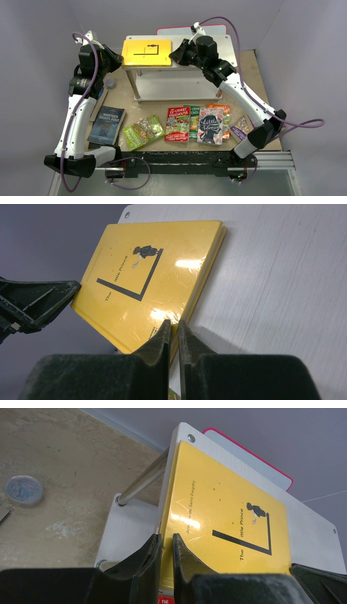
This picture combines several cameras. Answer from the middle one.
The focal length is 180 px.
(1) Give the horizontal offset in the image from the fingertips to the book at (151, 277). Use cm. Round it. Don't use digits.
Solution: two centimetres to the left
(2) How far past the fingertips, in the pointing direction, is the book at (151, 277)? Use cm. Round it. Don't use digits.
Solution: five centimetres
